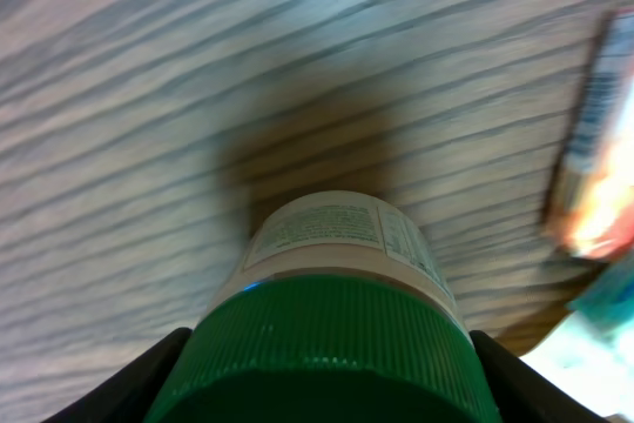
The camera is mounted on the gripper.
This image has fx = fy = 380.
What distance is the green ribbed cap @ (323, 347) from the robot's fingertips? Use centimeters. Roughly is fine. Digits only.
4
